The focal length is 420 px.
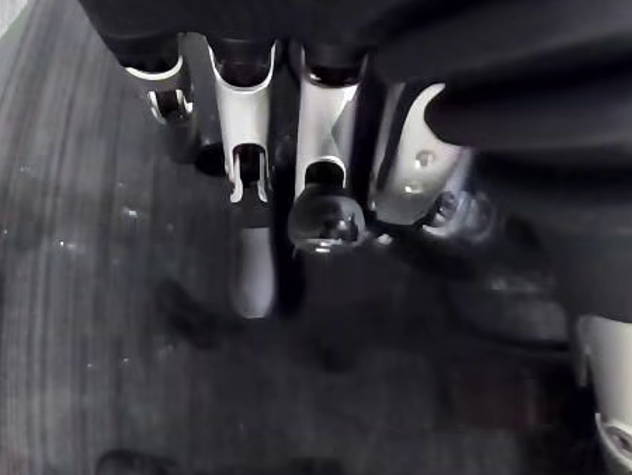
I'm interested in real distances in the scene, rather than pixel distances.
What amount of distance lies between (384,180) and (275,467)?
0.430 ft

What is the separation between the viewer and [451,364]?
0.401 feet

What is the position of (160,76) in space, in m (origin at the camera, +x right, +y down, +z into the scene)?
(-0.042, -0.044, 0.120)

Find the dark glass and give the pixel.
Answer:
(94, 308)

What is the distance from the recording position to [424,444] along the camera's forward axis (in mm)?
149

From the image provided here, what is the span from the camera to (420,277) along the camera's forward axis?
13.0cm

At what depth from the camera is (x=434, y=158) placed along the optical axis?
11.6 cm

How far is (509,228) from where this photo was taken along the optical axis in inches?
4.45

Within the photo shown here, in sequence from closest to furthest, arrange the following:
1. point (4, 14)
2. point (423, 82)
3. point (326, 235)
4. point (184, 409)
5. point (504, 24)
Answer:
point (504, 24)
point (423, 82)
point (326, 235)
point (184, 409)
point (4, 14)

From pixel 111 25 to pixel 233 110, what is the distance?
0.174ft

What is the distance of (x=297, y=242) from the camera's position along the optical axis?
4.18 inches

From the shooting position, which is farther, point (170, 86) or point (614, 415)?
point (170, 86)

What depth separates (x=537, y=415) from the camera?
151 mm

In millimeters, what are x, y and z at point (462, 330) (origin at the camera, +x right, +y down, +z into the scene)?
(43, 27, 122)

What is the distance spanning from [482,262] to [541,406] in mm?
58

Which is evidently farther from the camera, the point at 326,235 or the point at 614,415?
the point at 326,235

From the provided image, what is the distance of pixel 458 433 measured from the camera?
164mm

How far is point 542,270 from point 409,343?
4.5 cm
